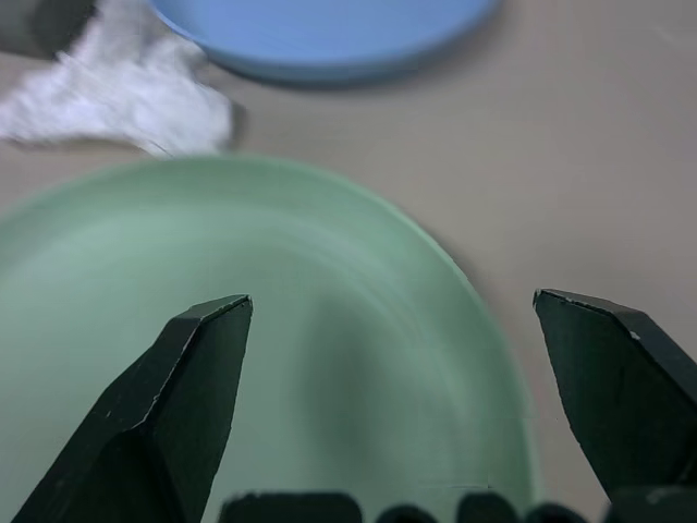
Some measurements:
the spot at (691, 479)/the spot at (150, 70) farther from lens: The spot at (150, 70).
the spot at (494, 466)/the spot at (115, 226) farther from lens: The spot at (115, 226).
the spot at (209, 58)/the spot at (101, 412) farther from lens: The spot at (209, 58).
camera depth of the spot at (450, 229): 15.5 centimetres.
Distance (the spot at (691, 479), the spot at (450, 229)): 10.4 centimetres.
distance from the spot at (150, 70) to the spot at (101, 412): 17.7 centimetres.
the spot at (494, 466) ↔ the spot at (209, 58) distance: 20.1 centimetres.
